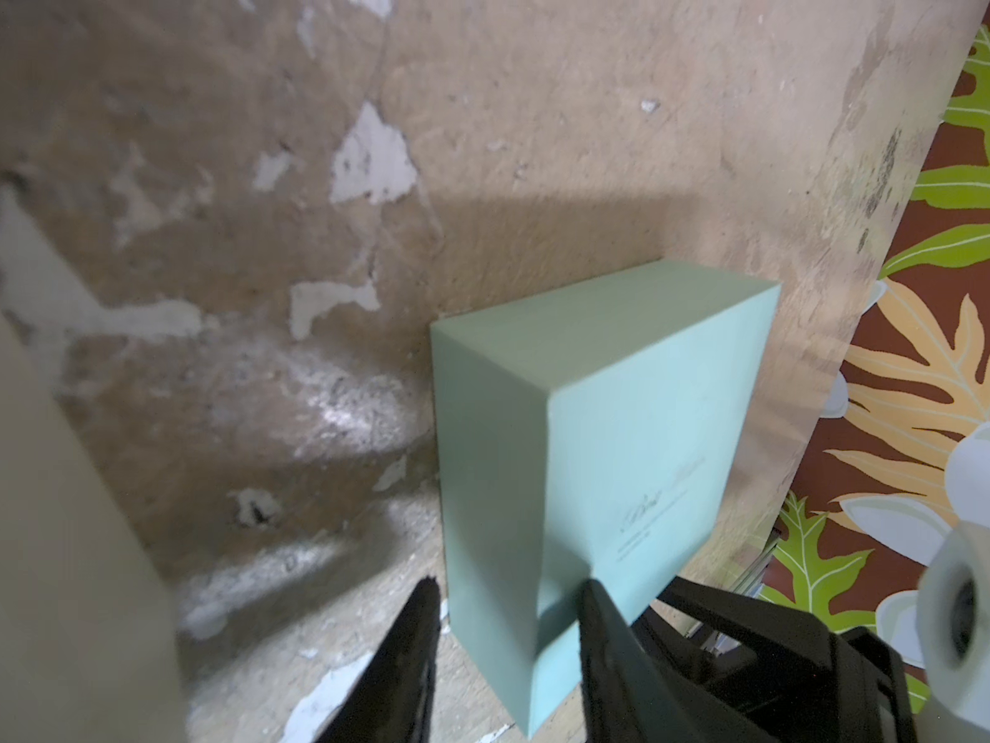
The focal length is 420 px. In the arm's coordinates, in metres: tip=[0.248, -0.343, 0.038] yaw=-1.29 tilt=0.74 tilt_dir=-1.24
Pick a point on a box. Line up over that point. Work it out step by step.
Box: at (599, 422)
Spot straight below the gripper: (513, 606)
Gap right in the image ≈ 0.012 m
Gap up in the image ≈ 0.045 m
Image right, in the arm's axes = (cos(yaw), sin(yaw)) = (cos(-1.29), sin(-1.29)) = (0.277, -0.961)
Image up, in the arm's axes = (-sin(yaw), cos(yaw)) = (0.961, 0.277)
Move = gap right × image right + gap up × image up = 0.012 × (0.277, -0.961) + 0.045 × (0.961, 0.277) = (0.047, 0.001) m
Goal = tip + move = (0.248, -0.343) + (0.047, 0.001) = (0.295, -0.342) m
Distance to move = √(0.047² + 0.001²) = 0.047 m
Lined up before moving (within 0.02 m)? 0.047 ≥ 0.02, so no
